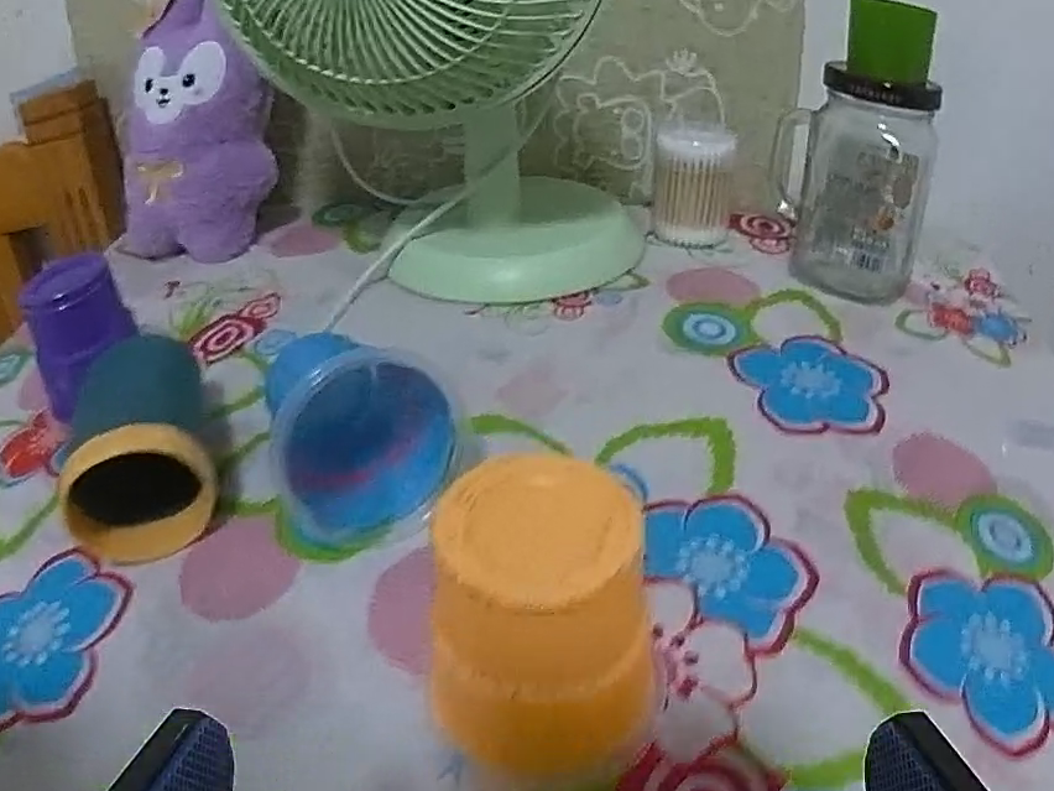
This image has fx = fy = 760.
Q: right or left: where does the plush toy have to go to get to the orange cup at (543, 683)?
A: Right
Q: In the camera view, which way is the orange cup at (543, 683) from the purple cup at (76, 315): left or right?
A: Right
Q: Does the orange cup at (543, 683) have a width below 10 centimeters?
A: Yes
Q: With respect to the image's vertical axis, is the purple cup at (76, 315) displaced down or up from the plush toy?
A: Down
Q: Assuming the purple cup at (76, 315) stays put, should the orange cup at (543, 683) be carried down or up in the picture to reach it?
A: Up
